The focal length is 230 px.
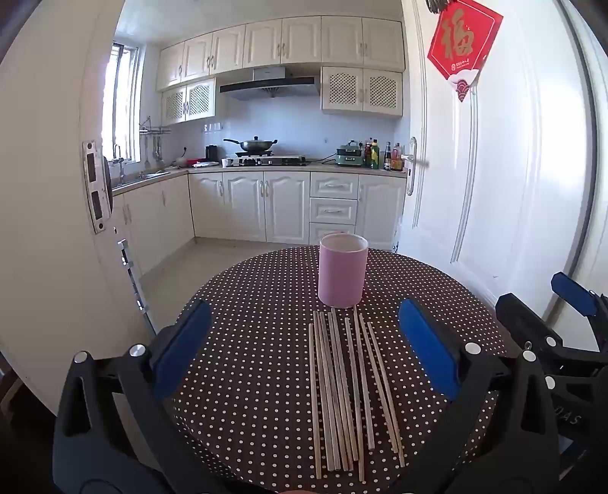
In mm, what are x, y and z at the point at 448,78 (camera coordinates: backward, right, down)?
(-504, 442, -485)

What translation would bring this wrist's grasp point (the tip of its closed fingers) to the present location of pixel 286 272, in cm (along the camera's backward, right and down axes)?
(-34.9, -4.0, 4.3)

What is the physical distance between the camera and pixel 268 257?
0.540 meters

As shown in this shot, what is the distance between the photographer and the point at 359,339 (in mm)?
297

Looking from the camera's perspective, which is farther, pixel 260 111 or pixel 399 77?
pixel 260 111

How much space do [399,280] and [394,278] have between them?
0.042 ft

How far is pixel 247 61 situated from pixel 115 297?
216.0 cm

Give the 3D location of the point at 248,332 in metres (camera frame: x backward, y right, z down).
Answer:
(-0.315, -0.084, 0.142)

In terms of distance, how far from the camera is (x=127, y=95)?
1.498 metres

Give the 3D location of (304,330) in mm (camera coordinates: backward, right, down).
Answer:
(-325, -1, 140)

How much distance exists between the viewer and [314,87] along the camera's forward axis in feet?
5.622

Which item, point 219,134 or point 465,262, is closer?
point 465,262

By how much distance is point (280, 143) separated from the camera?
2.243 meters

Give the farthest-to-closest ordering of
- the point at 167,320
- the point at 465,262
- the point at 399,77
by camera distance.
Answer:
the point at 399,77 > the point at 167,320 > the point at 465,262

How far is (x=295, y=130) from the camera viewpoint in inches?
85.83

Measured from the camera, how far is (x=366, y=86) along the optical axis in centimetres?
171.4

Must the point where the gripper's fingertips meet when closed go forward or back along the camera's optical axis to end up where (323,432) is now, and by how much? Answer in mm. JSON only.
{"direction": "forward", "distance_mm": 45}

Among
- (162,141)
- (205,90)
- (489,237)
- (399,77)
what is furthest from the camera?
(162,141)

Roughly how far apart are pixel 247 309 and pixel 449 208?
0.625m

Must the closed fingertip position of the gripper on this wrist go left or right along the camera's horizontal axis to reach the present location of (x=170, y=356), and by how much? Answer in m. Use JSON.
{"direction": "left", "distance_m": 0.052}

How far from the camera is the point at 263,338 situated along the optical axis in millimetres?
306

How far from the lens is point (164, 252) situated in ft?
5.605

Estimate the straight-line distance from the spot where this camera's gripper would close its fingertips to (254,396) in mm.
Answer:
180

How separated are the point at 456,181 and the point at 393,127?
174.4 centimetres

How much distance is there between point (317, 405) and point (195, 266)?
71.31 inches

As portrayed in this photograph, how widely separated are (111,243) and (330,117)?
221.6 centimetres
